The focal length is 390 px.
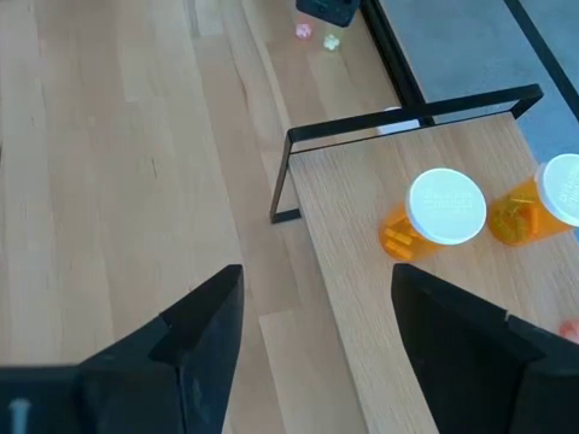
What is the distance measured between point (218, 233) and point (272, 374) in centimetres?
15.4

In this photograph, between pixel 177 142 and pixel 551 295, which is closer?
pixel 551 295

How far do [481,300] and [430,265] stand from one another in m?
0.213

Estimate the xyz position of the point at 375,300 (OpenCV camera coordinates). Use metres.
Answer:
(0.059, 0.058, 0.268)

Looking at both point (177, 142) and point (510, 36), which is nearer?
point (177, 142)

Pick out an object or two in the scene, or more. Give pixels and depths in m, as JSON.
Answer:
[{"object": "shelf", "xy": [375, 180], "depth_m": 0.298}]

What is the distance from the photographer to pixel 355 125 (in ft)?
0.935

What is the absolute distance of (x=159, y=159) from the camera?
44.1cm

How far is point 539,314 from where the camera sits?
0.911ft

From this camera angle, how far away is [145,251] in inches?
15.85

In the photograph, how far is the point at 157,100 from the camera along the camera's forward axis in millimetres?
466

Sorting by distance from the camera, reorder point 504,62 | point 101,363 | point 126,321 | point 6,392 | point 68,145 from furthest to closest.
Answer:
point 504,62 → point 68,145 → point 126,321 → point 101,363 → point 6,392

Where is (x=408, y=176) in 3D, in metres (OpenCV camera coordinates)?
(0.092, -0.031, 0.302)

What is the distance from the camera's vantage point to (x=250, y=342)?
383 mm

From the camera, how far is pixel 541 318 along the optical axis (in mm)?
276

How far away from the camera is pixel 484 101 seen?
30.9cm

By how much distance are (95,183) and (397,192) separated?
0.323m

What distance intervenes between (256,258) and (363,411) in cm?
20.4
